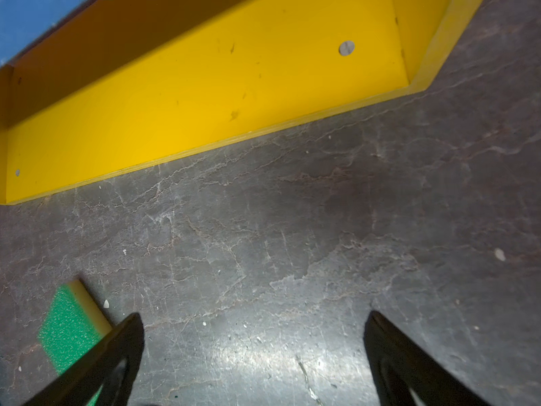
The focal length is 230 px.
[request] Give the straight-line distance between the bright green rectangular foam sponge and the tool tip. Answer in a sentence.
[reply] The separation between the fingertips and the bright green rectangular foam sponge measures 23.5 cm.
